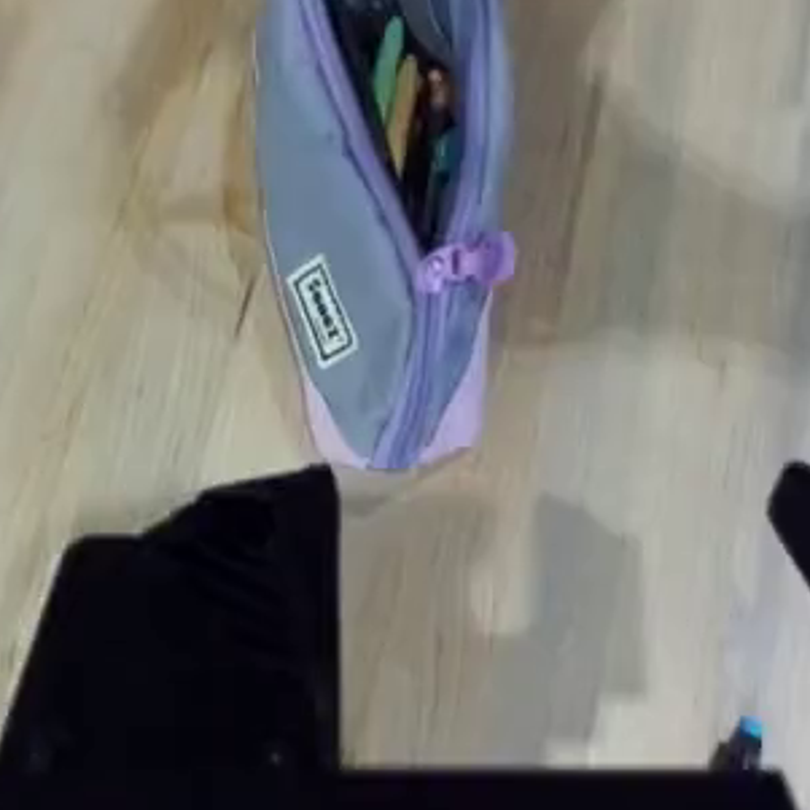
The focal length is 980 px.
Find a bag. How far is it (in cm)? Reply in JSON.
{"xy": [370, 230], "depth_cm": 34.6}
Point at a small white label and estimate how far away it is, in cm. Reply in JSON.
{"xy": [321, 310], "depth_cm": 36.3}
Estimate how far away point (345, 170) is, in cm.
35.6
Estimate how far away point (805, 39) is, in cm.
46.2
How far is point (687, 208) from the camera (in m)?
0.445
